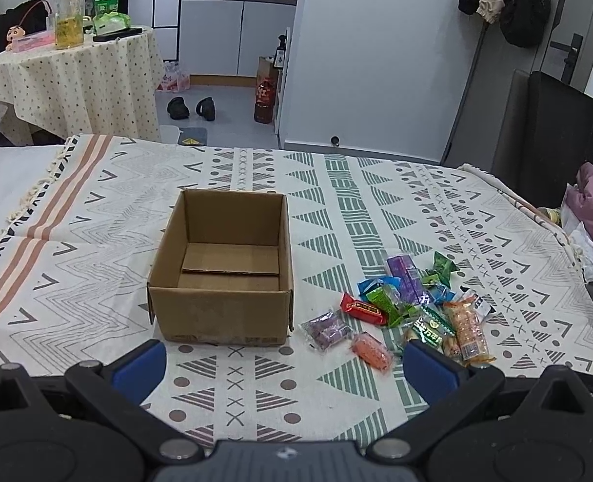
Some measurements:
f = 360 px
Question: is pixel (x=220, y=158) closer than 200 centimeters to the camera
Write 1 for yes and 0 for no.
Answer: 1

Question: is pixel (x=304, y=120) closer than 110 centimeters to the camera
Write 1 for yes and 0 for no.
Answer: 0

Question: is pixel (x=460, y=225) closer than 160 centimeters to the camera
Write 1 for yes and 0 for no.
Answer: 1

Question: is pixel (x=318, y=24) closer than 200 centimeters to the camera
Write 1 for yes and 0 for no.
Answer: 1

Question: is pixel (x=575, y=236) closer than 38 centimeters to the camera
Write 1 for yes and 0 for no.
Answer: 0

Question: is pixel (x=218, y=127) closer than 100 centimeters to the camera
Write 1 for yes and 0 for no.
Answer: 0

